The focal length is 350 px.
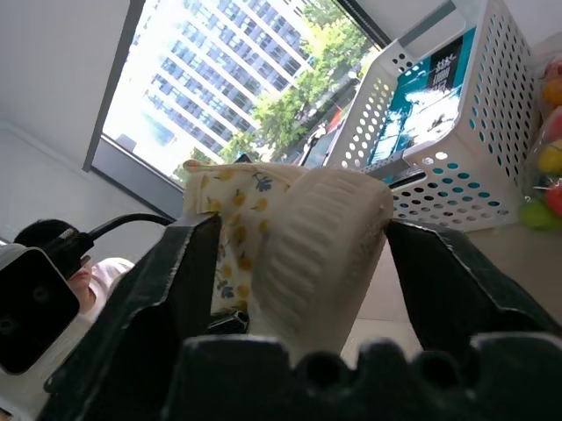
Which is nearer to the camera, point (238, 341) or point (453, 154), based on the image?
point (238, 341)

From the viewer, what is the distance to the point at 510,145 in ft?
0.978

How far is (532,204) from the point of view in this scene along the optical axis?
28.3 cm

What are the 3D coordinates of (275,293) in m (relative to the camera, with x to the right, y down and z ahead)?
(-0.001, 0.023, 0.096)

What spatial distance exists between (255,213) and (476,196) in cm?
27.2

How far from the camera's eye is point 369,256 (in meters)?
0.096

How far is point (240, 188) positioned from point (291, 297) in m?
0.039

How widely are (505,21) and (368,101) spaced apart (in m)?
0.190

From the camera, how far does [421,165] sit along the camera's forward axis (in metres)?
0.290

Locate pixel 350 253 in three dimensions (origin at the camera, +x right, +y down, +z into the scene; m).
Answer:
(0.019, 0.011, 0.088)

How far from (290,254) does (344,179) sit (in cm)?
2.8

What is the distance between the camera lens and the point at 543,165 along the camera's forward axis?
27.7cm

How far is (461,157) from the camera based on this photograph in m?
0.273

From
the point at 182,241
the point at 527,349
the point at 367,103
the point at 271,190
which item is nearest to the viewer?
the point at 527,349

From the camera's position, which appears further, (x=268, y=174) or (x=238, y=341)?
(x=268, y=174)

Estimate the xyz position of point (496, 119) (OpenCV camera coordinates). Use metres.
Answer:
(0.185, -0.076, 0.289)

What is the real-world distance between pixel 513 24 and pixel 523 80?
64 mm

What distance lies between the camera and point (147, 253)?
7.2cm

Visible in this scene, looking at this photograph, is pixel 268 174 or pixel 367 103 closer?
pixel 268 174

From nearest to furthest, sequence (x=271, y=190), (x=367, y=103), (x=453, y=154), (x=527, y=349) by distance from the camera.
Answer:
(x=527, y=349) → (x=271, y=190) → (x=453, y=154) → (x=367, y=103)

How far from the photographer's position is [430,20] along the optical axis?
1.369 feet

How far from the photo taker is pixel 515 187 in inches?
11.56

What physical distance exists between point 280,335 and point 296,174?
0.047m
